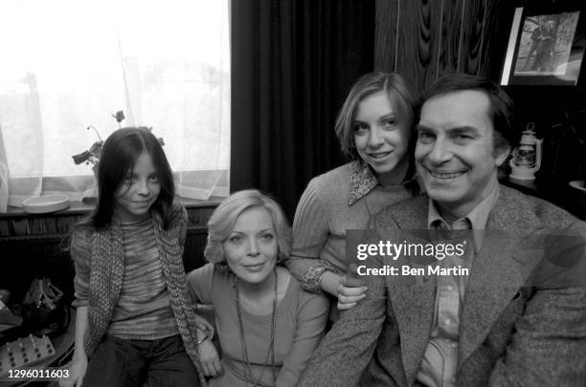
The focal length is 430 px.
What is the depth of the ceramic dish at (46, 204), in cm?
216.0
